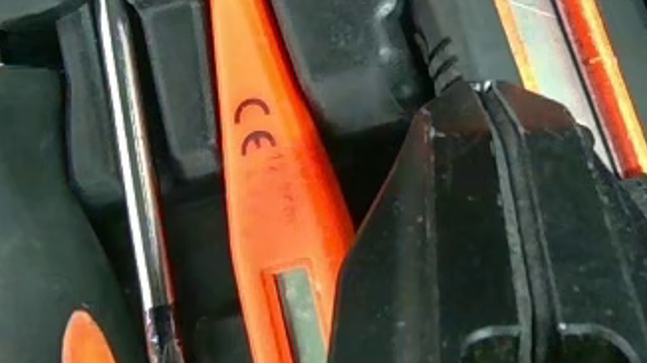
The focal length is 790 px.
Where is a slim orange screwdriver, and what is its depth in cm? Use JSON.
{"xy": [286, 207], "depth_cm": 10.9}
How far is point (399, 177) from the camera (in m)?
0.07
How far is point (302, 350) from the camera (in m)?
0.11
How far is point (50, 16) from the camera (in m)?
0.12
